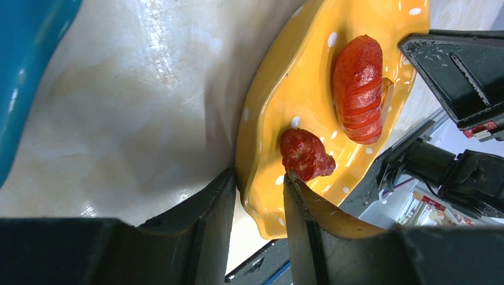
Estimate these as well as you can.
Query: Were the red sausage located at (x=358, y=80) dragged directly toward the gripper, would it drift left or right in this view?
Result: left
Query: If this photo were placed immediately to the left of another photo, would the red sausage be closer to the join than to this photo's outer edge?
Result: yes
